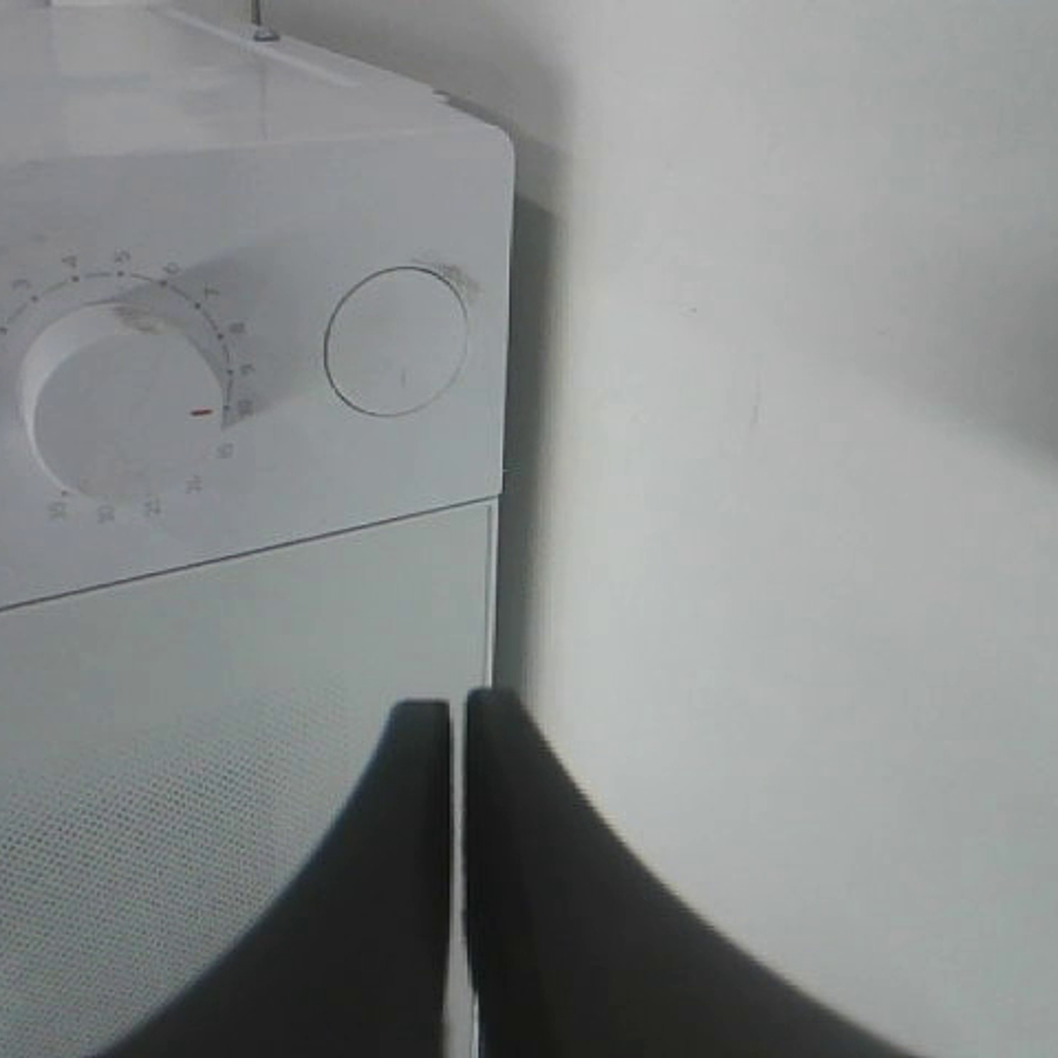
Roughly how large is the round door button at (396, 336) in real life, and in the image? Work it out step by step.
Actual size ≈ 3.4 cm
Edge pixels: (396, 270), (396, 415)
Size in the image = 415 - 270 = 145 px
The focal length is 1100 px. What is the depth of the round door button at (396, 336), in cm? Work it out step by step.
Distance = focal length * actual size / size in the image = 1100 * 3.4 / 145 = 25.8 cm
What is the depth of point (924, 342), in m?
0.167
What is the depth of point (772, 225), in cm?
19.6
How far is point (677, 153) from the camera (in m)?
0.218
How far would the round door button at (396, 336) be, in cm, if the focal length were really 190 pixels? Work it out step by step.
Distance = focal length * actual size / size in the image = 190 * 3.4 / 145 = 4.5 cm
